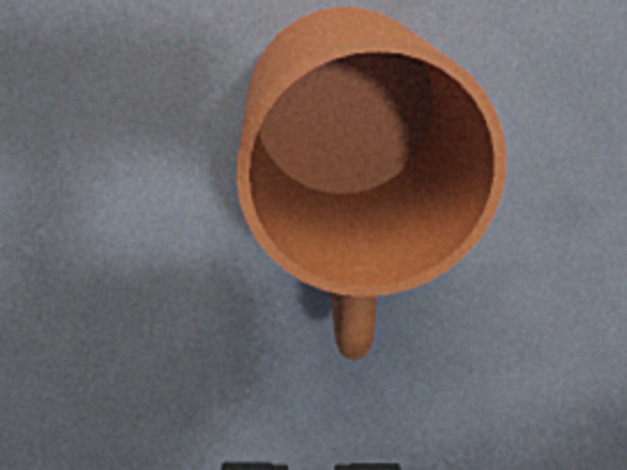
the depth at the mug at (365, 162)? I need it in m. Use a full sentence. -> In this image, the depth of the mug at (365, 162) is roughly 0.251 m.
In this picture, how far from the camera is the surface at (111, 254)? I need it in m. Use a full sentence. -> Seen from the camera, the surface at (111, 254) lies at a depth of 0.264 m.
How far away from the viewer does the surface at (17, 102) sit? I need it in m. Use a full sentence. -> From the viewpoint of this photo, the surface at (17, 102) is 0.240 m away.
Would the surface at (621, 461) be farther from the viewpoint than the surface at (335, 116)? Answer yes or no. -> Yes
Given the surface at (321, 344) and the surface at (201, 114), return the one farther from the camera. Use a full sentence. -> Looking at the surface at (321, 344) and the surface at (201, 114), the one further back is the surface at (321, 344).
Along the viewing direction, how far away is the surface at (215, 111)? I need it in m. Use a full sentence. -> From the viewpoint of this photo, the surface at (215, 111) is 0.245 m away.
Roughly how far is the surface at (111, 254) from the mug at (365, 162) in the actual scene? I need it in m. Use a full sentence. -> The distance of the surface at (111, 254) from the mug at (365, 162) is about 0.100 m.
